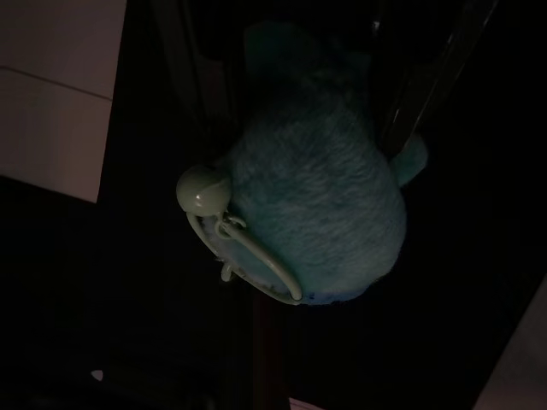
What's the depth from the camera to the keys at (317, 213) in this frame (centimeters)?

Approximately 8.6 centimeters.

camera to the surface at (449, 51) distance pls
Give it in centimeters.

Roughly 6.4 centimeters.

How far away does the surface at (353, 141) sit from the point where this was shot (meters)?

About 0.083 meters.

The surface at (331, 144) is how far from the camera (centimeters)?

The camera is 8.2 centimeters from the surface at (331, 144).

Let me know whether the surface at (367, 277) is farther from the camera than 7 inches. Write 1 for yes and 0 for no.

0

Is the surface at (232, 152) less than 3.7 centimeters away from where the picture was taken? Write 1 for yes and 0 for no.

0

